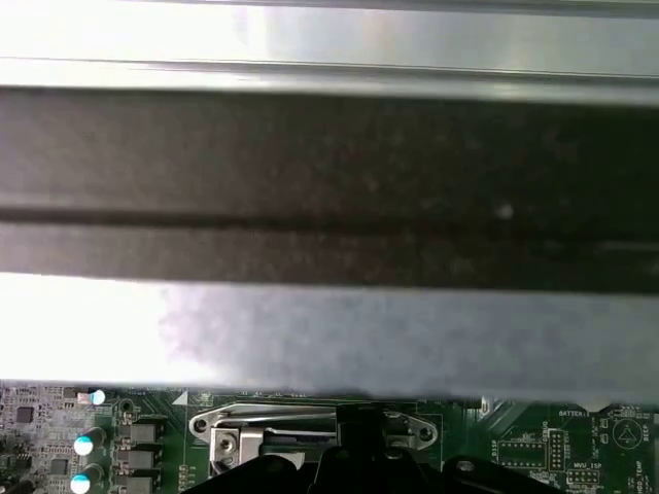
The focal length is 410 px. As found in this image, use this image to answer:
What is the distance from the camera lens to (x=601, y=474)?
0.168m

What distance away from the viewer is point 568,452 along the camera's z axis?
0.169 meters

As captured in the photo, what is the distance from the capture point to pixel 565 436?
16.9 cm

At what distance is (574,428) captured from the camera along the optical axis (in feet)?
0.555

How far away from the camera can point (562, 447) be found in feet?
0.554

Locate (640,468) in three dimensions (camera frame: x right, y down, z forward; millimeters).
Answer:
(130, 90, 168)

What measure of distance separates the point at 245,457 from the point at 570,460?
0.135 meters

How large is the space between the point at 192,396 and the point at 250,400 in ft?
0.082

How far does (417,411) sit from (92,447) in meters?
0.133

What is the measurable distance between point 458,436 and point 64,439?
16.6 centimetres

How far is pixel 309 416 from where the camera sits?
6.60 inches

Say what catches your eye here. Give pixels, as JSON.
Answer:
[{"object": "grey case wall", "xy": [330, 184]}]

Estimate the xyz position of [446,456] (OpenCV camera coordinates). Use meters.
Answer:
(0.049, 0.085, 0.169)

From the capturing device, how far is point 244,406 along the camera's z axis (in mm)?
169

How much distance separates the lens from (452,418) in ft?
0.557
